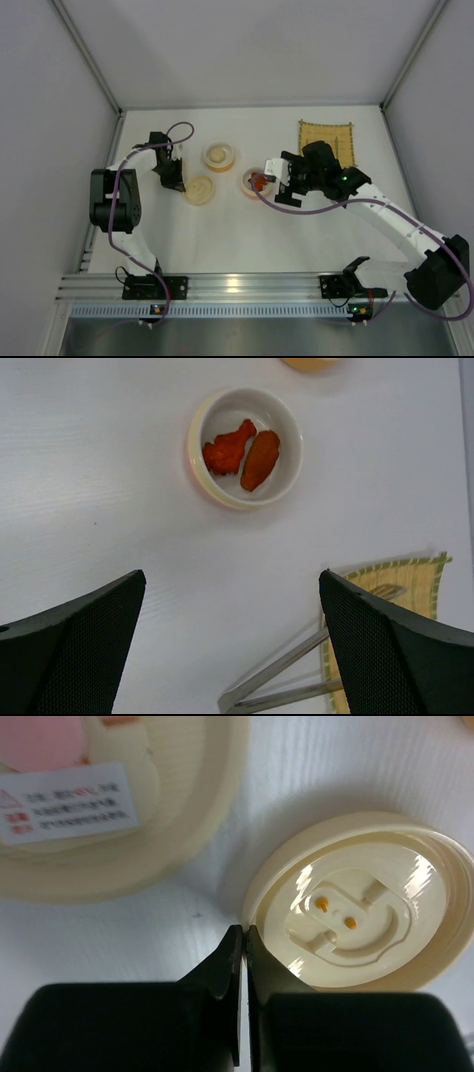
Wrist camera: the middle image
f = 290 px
Report the depth value at the small white bowl @ (200,469).
[a] 181 millimetres
[b] 256 millimetres
[c] 364 millimetres
[d] 516 millimetres
-> b
Relative to my fingertips, how far to the side is the small white bowl @ (200,469)?
[a] right 28 millimetres
[b] left 28 millimetres
-> b
